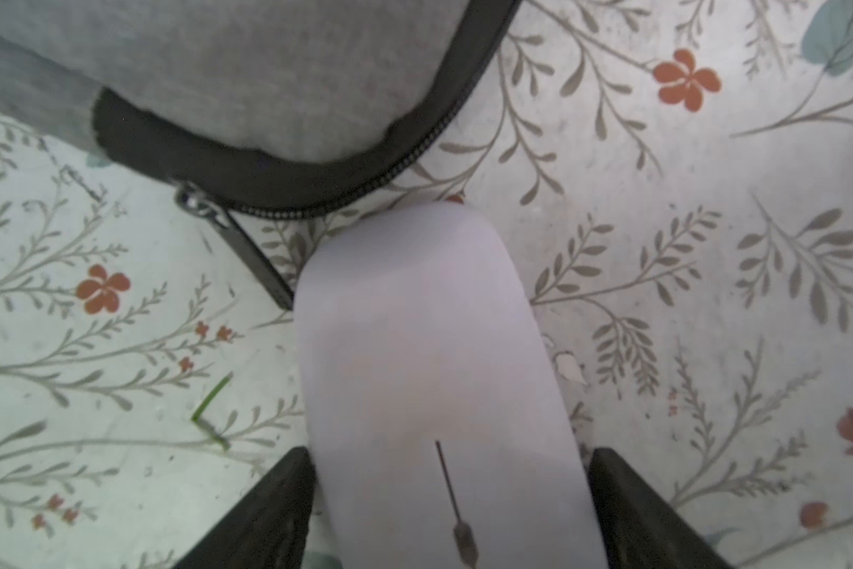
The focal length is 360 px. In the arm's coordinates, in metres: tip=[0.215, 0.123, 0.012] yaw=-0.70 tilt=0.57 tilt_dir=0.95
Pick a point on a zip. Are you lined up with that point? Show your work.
Zip: pixel (332, 200)
Where the gripper would land: (455, 468)
Error right in the picture ≈ -0.025 m
Error up in the picture ≈ 0.062 m
Picture right, in the arm's axes = (cos(yaw), sin(yaw)) = (cos(-0.70), sin(-0.70)) = (0.765, -0.644)
Picture up, in the arm's axes = (-sin(yaw), cos(yaw)) = (0.644, 0.765)
Move = error right × picture right + error up × picture up = -0.025 × (0.765, -0.644) + 0.062 × (0.644, 0.765) = (0.021, 0.064) m
Goal = tip + move = (0.215, 0.123) + (0.021, 0.064) = (0.236, 0.187) m
Distance to move = √(0.021² + 0.064²) = 0.067 m
Lined up (within 0.02 m)? 0.067 ≥ 0.02, so no
